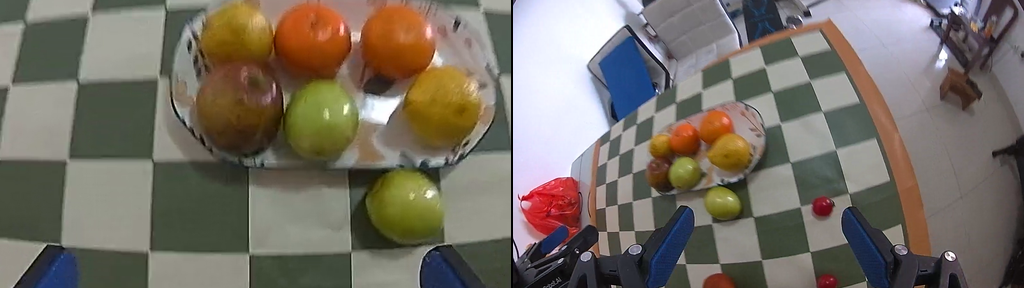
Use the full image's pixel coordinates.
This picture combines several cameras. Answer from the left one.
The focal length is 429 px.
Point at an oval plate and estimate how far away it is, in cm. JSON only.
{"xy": [470, 40], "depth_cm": 34.1}
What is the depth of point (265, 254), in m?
0.319
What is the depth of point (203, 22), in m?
0.359
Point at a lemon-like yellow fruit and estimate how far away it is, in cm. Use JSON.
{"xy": [442, 105], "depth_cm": 28.3}
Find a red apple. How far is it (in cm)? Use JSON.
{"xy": [239, 108], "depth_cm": 28.9}
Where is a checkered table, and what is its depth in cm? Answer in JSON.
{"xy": [119, 132], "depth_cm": 35.8}
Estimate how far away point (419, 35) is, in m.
0.314
